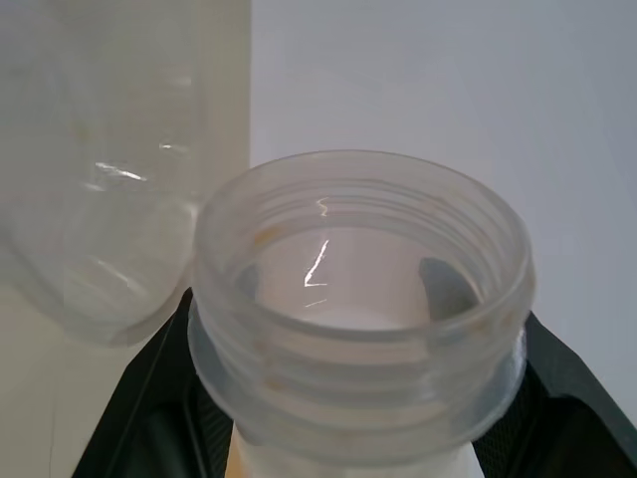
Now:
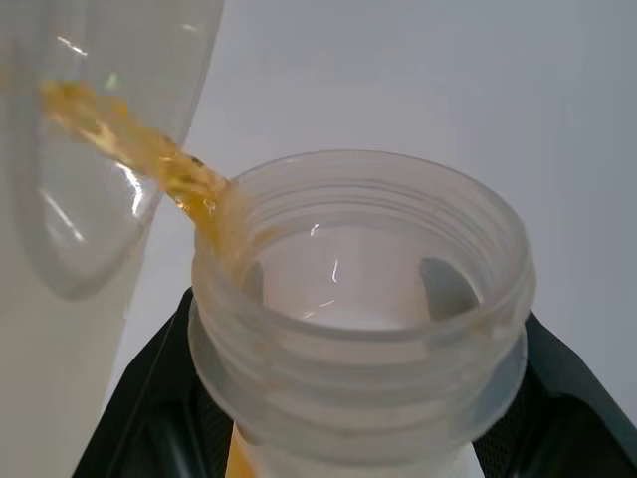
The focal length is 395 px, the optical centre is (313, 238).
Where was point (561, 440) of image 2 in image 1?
on the gripper
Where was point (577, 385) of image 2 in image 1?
on the gripper
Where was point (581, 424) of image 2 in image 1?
on the gripper
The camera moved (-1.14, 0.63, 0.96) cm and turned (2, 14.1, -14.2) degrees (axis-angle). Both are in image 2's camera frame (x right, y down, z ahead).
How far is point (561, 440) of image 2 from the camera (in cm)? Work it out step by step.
In image 1: it moves with the camera, so can't triangulate
Depth by eye ≈ 6.2 cm
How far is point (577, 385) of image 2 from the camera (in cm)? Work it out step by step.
In image 1: it moves with the camera, so can't triangulate
Depth by eye ≈ 6.2 cm
